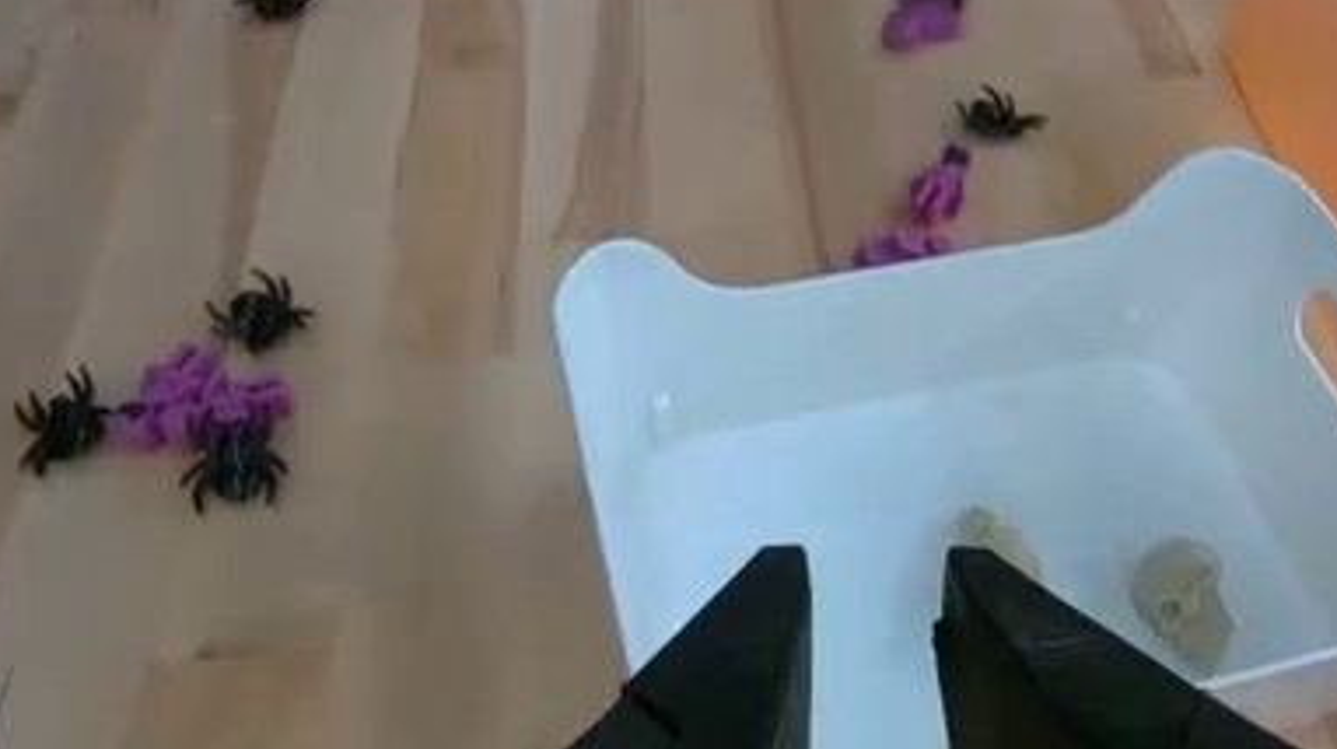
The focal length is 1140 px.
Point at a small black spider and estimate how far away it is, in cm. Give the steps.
Position in the image: (232, 474)
Edge pixels: (182, 473), (283, 458)
Span in pixels = sqrt((283 - 182)^2 + (473 - 458)^2) = 102 px
Real span ≈ 2.8 cm
Depth = focal length * real span / span in pixels = 1140 * 2.8 / 102 = 31.3 cm
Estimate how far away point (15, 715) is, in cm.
27.2
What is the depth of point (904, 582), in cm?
30.4
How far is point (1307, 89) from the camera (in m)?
0.402
